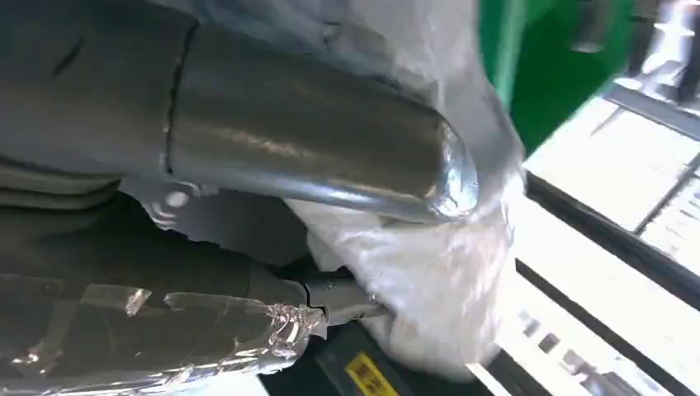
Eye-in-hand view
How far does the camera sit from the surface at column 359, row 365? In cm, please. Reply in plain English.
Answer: Along the camera's viewing axis, the surface at column 359, row 365 is 32.5 centimetres out.
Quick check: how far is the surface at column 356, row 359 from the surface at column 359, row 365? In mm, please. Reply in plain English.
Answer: Measured point to point, the surface at column 356, row 359 and the surface at column 359, row 365 are 6 millimetres apart.
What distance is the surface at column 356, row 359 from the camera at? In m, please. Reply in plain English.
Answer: The range from the camera to the surface at column 356, row 359 is 0.328 metres.
